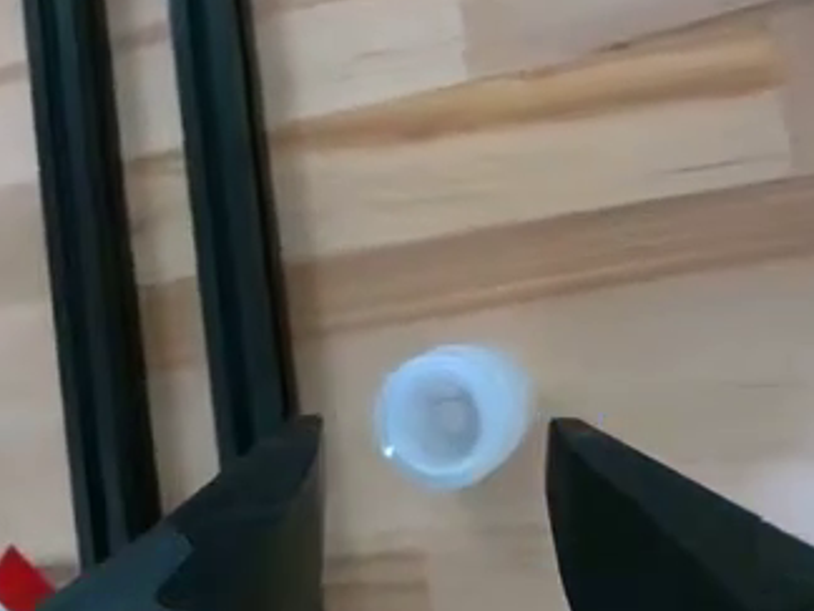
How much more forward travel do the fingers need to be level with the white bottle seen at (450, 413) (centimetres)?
7.4 cm
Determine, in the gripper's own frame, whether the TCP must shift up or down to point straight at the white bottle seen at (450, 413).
down
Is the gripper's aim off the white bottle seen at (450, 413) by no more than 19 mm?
nope
